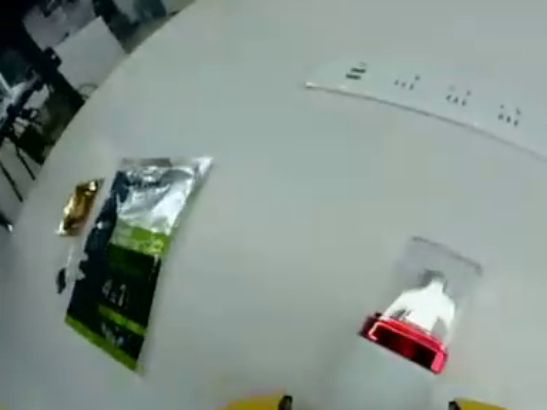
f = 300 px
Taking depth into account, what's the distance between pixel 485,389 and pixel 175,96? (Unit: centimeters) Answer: 36.7cm
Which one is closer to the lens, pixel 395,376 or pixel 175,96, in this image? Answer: Pixel 395,376
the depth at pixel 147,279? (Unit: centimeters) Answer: 19.6cm
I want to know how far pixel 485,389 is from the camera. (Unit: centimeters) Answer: 9.8cm
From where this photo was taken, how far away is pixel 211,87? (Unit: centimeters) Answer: 29.1cm
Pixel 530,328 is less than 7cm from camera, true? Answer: No
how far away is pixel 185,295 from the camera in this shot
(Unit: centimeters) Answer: 18.2cm
